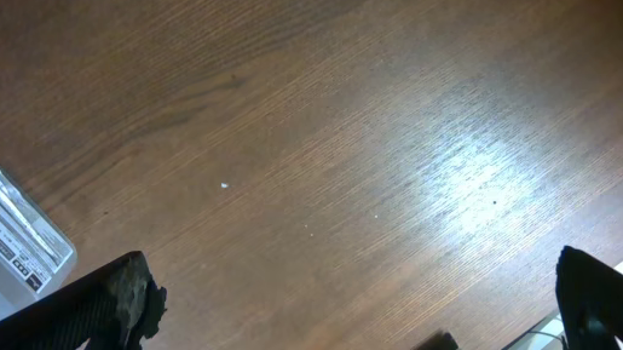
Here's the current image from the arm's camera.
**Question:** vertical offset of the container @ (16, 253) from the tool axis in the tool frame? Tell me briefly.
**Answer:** You'd move 9.9 cm down.

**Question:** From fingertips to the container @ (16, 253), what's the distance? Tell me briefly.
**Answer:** It's 25.2 cm.

